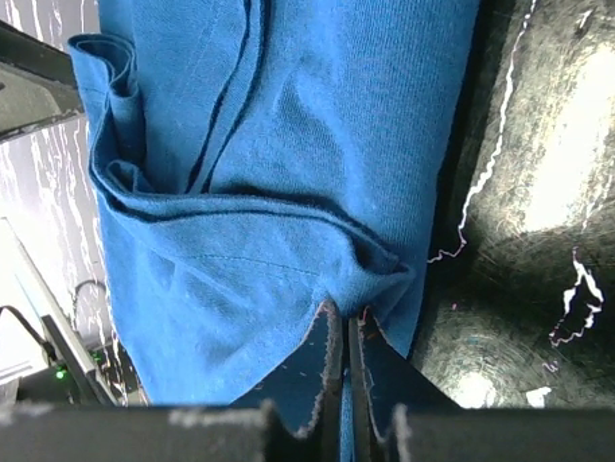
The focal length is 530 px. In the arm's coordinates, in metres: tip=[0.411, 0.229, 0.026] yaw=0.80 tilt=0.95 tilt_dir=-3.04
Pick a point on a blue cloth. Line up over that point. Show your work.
Blue cloth: at (271, 76)
Spot straight below the gripper: (387, 294)
Error right in the image ≈ -0.037 m
Error up in the image ≈ 0.063 m
Image right, in the arm's axes = (cos(yaw), sin(yaw)) = (cos(0.80), sin(0.80)) = (0.697, 0.717)
Image up, in the arm's axes = (-sin(yaw), cos(yaw)) = (-0.717, 0.697)
Move = error right * image right + error up * image up = -0.037 * (0.697, 0.717) + 0.063 * (-0.717, 0.697) = (-0.071, 0.017) m
Target = tip + move = (0.411, 0.229) + (-0.071, 0.017) = (0.340, 0.246) m
Distance to move = sqrt((-0.071)^2 + 0.017^2) = 0.073 m
Lined up before moving (within 0.02 m)? 0.073 >= 0.02, so no
